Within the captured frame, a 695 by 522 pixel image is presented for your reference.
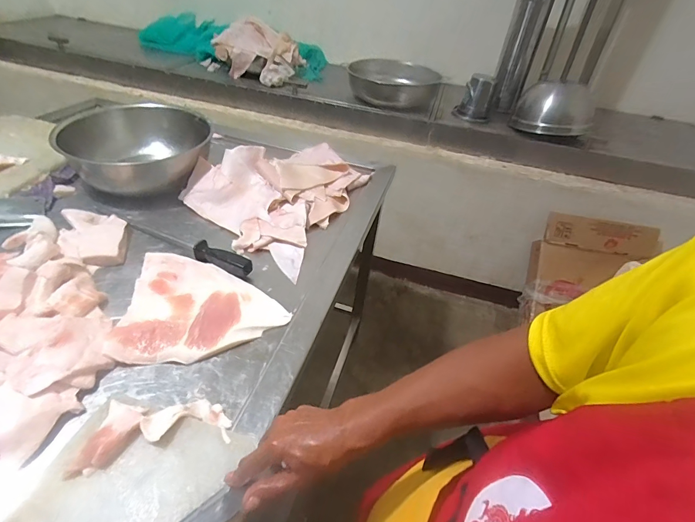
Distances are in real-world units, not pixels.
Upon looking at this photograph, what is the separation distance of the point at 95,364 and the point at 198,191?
0.449 metres

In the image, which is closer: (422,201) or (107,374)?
(107,374)

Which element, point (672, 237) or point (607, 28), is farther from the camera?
point (607, 28)

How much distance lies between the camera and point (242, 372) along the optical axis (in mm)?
560

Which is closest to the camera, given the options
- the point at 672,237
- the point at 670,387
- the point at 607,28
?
the point at 670,387

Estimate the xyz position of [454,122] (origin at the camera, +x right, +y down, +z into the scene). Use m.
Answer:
(0.420, -0.542, 1.462)

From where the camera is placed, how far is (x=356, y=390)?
1478 mm

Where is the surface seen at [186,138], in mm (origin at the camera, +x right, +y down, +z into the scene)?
(-434, -331, 1007)

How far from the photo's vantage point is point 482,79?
4.800 ft

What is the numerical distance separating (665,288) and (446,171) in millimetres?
1277

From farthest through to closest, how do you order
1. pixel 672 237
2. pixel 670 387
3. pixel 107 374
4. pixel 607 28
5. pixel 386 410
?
pixel 607 28
pixel 672 237
pixel 107 374
pixel 386 410
pixel 670 387

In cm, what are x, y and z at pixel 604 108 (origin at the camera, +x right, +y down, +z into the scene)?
(119.9, -70.9, 173.6)

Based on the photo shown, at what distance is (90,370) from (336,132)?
1285mm

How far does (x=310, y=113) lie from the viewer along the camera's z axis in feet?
5.147

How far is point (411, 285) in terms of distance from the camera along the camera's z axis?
190.1 centimetres

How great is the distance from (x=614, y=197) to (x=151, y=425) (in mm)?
1607

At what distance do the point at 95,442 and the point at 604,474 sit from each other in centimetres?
49.3

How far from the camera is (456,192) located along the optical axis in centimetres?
151.2

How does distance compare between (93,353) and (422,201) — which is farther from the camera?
(422,201)

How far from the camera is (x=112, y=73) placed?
5.361ft

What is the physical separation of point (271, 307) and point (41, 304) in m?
0.339

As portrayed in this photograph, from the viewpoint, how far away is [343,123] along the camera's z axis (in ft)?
5.076

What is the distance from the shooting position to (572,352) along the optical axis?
31.8 centimetres
